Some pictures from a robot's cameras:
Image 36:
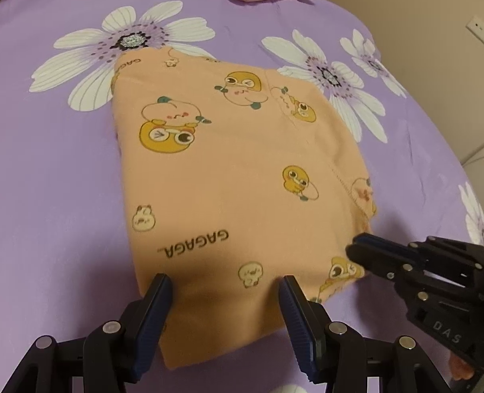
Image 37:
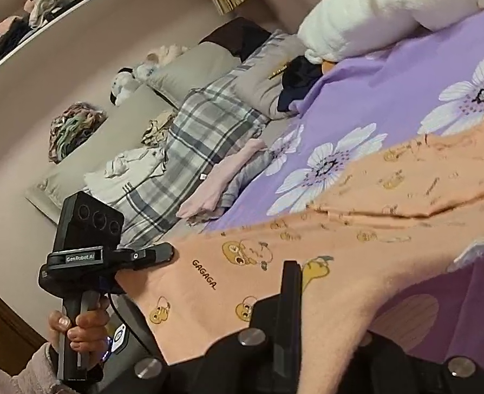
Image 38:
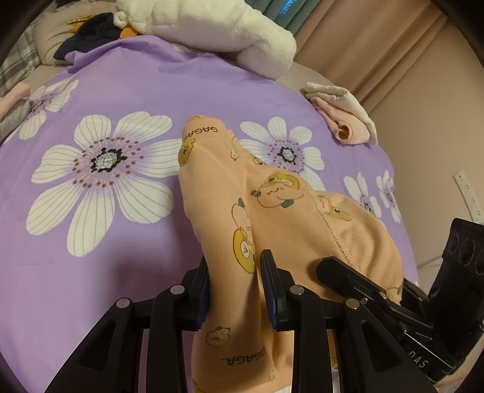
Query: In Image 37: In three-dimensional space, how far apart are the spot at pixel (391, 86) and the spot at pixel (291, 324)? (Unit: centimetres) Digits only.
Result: 72
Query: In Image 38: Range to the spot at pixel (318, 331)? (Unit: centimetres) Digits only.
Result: 5
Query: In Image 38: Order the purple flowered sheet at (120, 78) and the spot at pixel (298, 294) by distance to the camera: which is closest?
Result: spot at pixel (298, 294)
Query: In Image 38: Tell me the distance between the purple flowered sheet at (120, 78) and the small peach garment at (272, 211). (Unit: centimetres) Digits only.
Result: 40
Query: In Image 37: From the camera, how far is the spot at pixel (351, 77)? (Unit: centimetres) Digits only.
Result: 78
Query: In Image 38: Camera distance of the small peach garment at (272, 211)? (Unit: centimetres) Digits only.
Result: 14
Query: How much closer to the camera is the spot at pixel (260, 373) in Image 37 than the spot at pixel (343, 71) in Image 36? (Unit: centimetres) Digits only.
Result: 31
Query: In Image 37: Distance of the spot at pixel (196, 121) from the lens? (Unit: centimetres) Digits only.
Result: 122
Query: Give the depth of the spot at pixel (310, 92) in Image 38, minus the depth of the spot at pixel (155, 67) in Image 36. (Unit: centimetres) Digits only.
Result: 37
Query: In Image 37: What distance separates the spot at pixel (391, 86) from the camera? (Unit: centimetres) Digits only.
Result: 67
